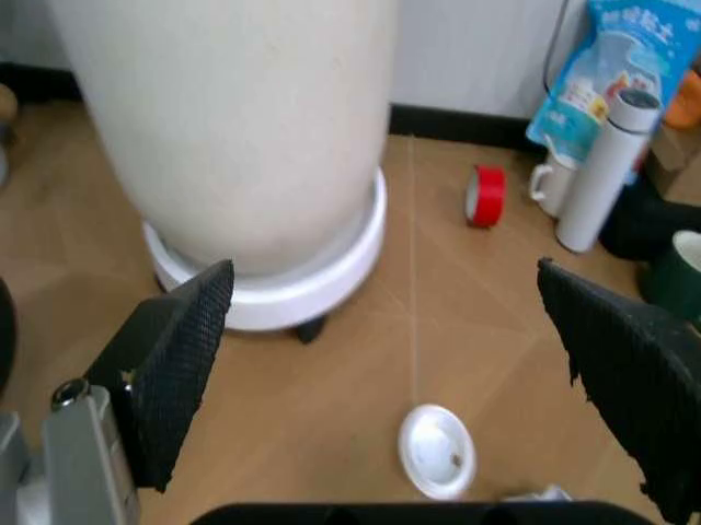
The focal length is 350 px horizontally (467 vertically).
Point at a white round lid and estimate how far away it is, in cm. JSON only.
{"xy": [436, 450], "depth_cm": 46.2}
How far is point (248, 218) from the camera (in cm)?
38.9
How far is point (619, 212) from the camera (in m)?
0.64
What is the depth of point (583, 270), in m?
0.66
